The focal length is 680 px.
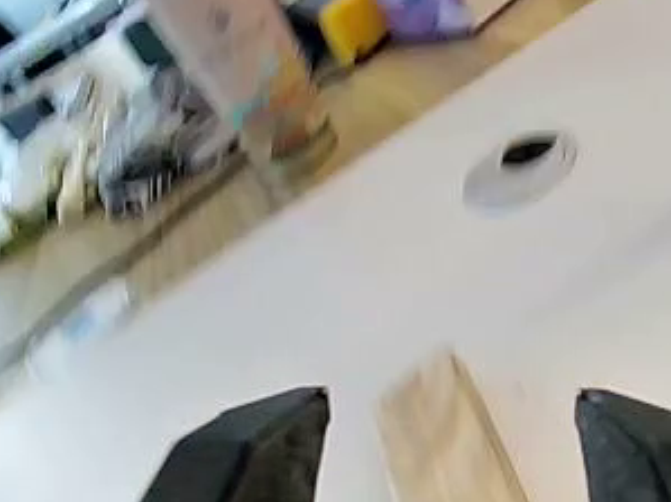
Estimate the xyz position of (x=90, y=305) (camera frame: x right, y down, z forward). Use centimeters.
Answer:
(-16.3, 3.9, 48.6)

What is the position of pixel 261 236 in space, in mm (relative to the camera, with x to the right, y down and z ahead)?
(-44, -8, 428)

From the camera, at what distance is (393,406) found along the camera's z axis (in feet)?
0.747

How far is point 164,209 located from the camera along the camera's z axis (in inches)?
22.53

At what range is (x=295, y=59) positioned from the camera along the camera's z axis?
500 mm

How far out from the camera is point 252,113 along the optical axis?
1.630 feet

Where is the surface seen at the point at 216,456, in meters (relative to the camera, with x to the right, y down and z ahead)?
(-0.012, 0.022, 0.072)

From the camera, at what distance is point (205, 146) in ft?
1.992

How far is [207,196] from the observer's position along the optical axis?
546mm

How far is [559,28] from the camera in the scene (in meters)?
0.439

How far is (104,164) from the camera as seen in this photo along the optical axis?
2.202 ft

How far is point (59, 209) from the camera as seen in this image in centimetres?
70.4
